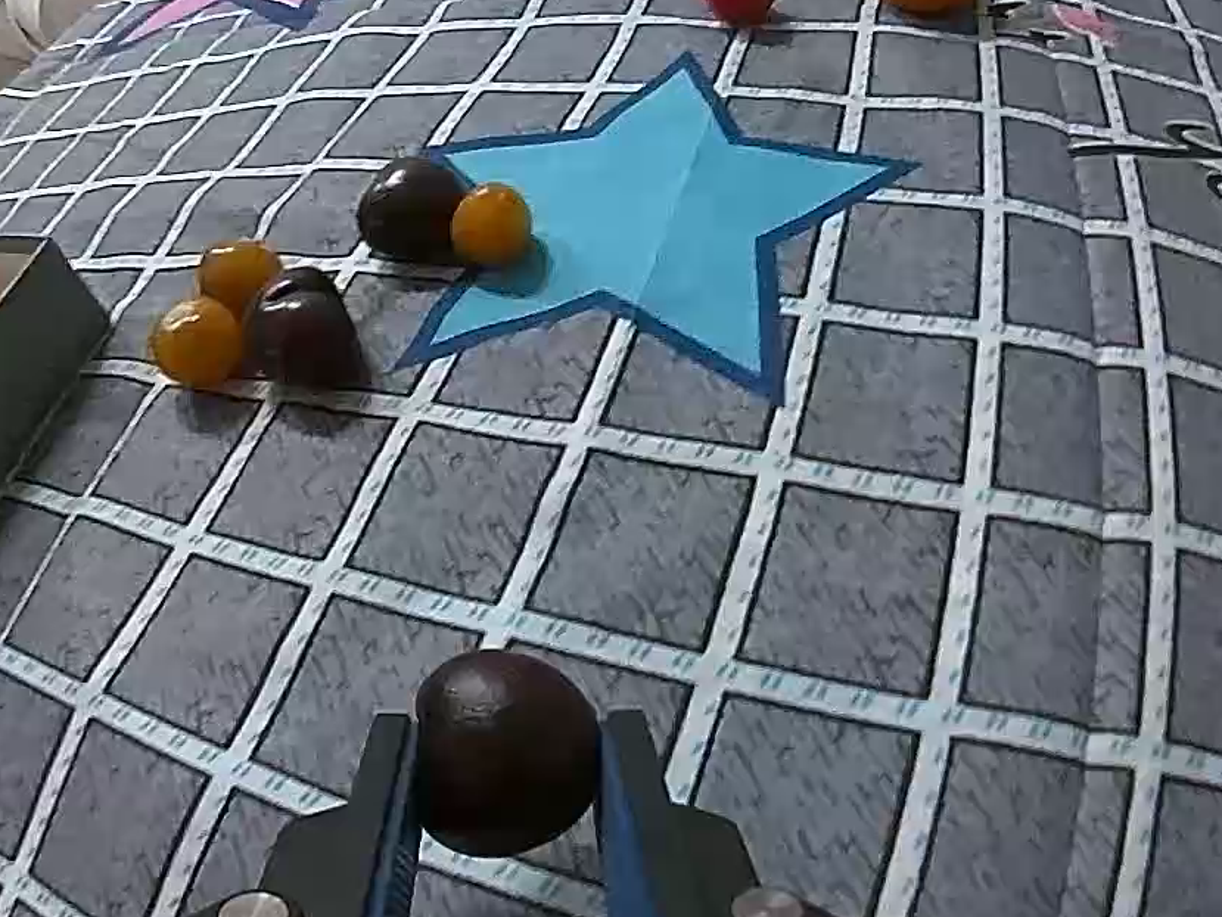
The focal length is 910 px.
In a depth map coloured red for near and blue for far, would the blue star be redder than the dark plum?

no

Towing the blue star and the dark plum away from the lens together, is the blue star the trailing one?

no

